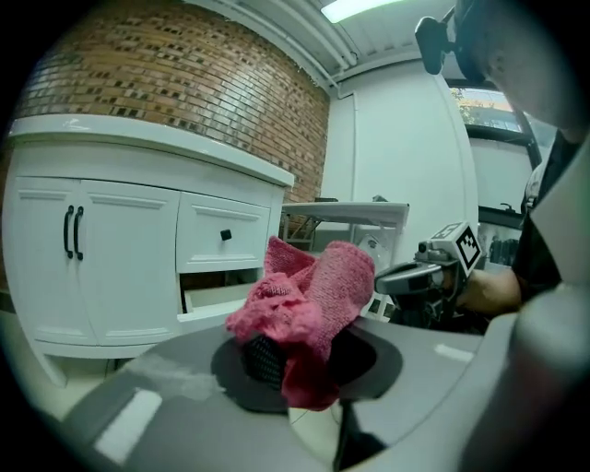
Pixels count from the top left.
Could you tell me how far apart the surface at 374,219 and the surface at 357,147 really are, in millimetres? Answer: I'd say 974 millimetres.
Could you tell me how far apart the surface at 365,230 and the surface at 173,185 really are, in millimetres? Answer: I'd say 1234 millimetres.
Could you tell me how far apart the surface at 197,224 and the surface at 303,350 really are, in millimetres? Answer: I'd say 405 millimetres.
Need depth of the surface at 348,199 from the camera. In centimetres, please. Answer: About 124.2 centimetres from the camera.
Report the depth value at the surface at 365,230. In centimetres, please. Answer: About 111.7 centimetres from the camera.
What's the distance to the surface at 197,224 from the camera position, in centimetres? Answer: About 33.9 centimetres from the camera.
